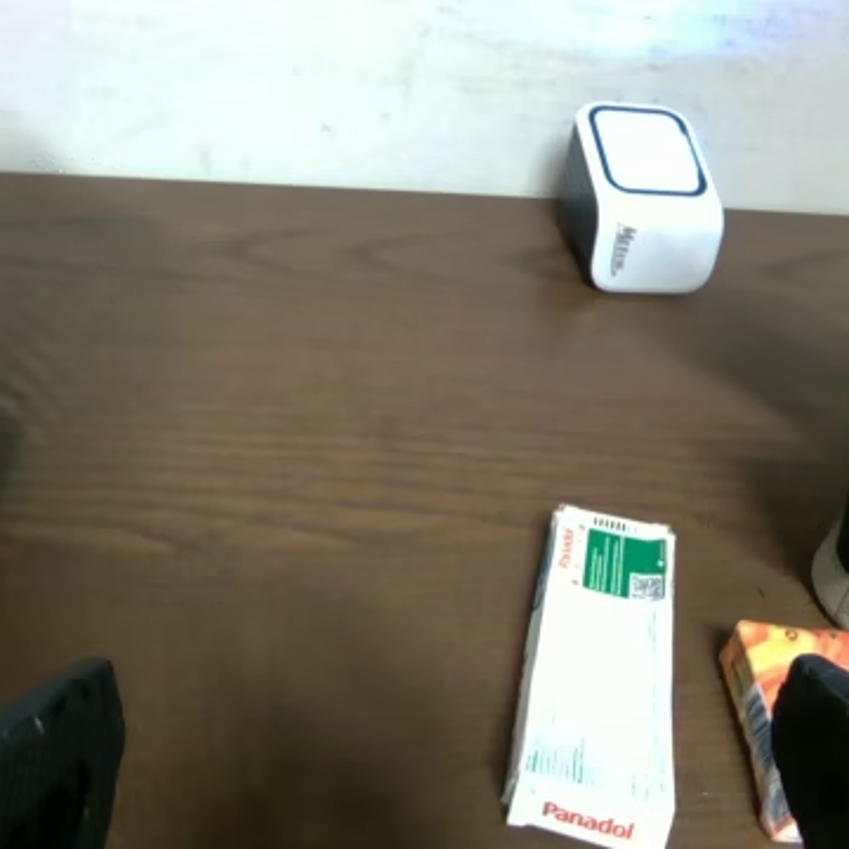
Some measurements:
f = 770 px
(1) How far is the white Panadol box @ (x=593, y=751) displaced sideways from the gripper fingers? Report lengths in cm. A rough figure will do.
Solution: Right 5 cm
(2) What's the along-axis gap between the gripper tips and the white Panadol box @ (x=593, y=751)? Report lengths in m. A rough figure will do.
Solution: Around 0.11 m
